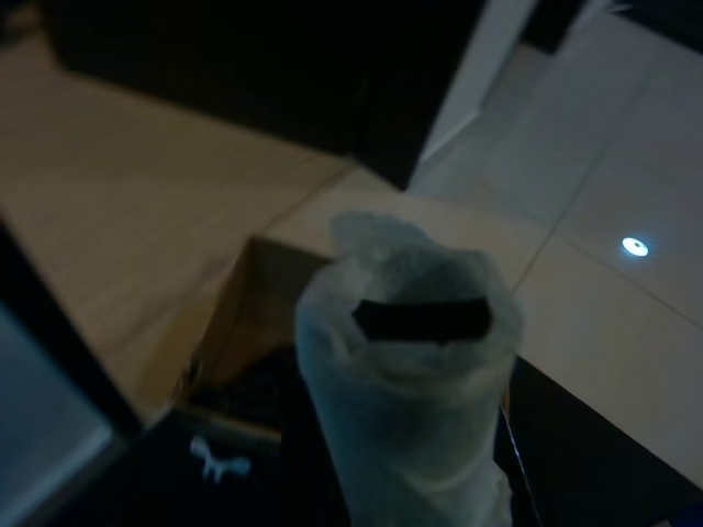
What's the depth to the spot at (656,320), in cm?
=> 92.8 cm
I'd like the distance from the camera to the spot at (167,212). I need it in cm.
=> 83.5 cm
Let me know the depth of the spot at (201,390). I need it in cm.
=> 54.1 cm
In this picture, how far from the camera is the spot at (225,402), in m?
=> 0.540 m
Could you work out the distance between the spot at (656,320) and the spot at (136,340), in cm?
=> 101.6 cm
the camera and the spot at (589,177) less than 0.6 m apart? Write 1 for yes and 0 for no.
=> 0
